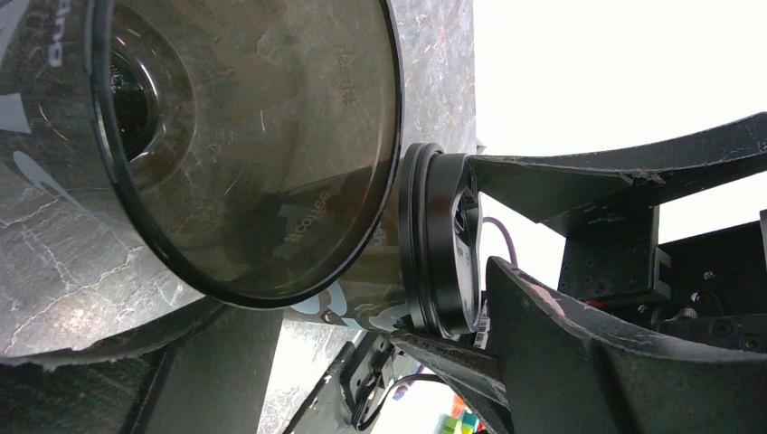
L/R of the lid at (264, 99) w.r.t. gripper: left
